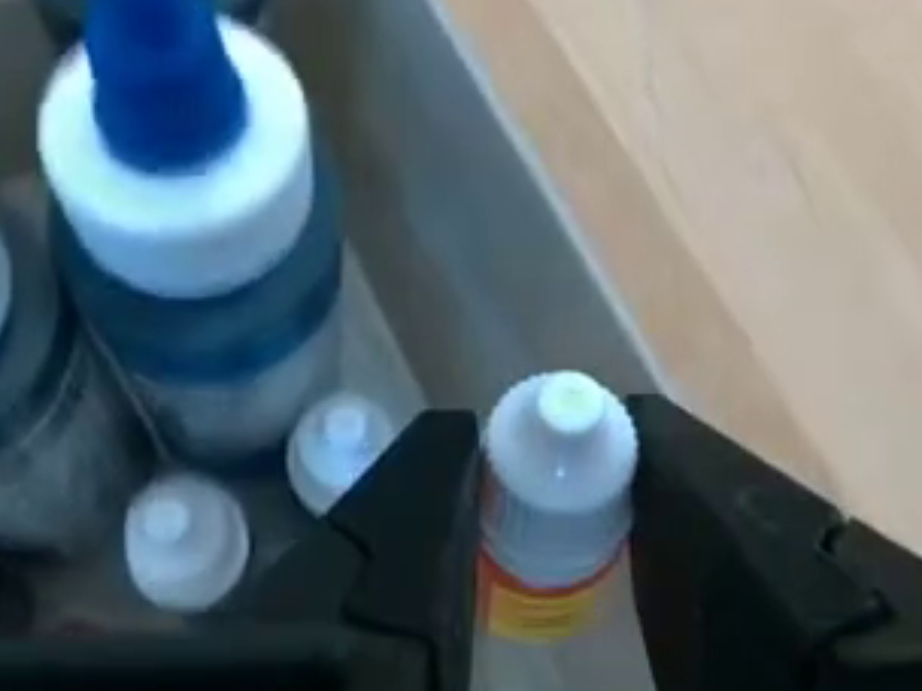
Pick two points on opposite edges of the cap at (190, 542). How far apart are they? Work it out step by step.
Actual size: about 1.8 cm
Endpoints: (125, 542), (250, 542)
Size in the image = 250 - 125 = 125 px
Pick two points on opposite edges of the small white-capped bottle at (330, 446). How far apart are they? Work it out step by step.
Actual size: about 1.7 cm
Endpoints: (293, 484), (372, 405)
Size in the image = sqrt((372 - 293)^2 + (484 - 405)^2) = 112 px
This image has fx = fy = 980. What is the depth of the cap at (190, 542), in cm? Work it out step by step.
Depth = focal length * actual size / size in the image = 980 * 1.8 / 125 = 14.1 cm
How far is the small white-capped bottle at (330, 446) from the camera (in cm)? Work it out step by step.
Depth = focal length * actual size / size in the image = 980 * 1.7 / 112 = 14.9 cm
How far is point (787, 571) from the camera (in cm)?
6.6
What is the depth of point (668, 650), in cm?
8.6
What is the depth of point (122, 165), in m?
0.10
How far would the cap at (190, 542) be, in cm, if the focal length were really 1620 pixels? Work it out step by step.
Depth = focal length * actual size / size in the image = 1620 * 1.8 / 125 = 23.3 cm
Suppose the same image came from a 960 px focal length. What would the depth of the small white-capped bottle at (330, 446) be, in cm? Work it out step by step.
Depth = focal length * actual size / size in the image = 960 * 1.7 / 112 = 14.6 cm
